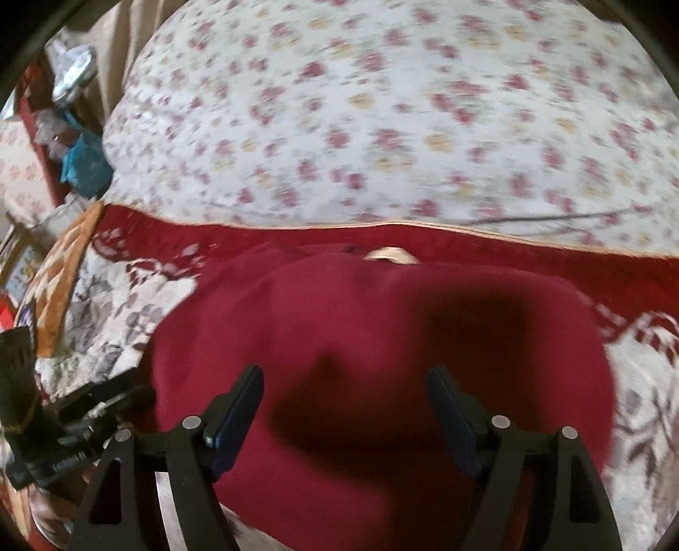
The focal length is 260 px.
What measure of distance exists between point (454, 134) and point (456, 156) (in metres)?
0.03

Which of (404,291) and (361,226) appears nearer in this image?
(404,291)

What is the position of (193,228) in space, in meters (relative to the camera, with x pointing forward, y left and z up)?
(0.419, 0.274, 0.134)

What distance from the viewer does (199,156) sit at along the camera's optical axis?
356mm

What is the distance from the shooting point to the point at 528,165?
20.8cm

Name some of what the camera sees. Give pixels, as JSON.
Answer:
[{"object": "blue bag", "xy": [83, 163]}, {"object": "pale label", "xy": [393, 255]}]

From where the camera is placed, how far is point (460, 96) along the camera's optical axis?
0.21 metres

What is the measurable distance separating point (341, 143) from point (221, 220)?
0.25m

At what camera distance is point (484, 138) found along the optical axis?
0.712 feet

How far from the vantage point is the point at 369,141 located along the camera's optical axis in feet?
0.87

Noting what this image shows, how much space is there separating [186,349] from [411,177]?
0.29m

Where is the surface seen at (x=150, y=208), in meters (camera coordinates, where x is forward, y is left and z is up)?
(0.451, 0.433, 0.210)

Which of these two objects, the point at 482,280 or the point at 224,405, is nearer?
the point at 224,405

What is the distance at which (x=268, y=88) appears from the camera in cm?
26.9

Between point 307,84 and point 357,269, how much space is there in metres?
0.27

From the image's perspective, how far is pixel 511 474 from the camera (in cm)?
4.6

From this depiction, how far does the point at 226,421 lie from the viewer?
0.07m

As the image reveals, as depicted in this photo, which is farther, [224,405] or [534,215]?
[534,215]
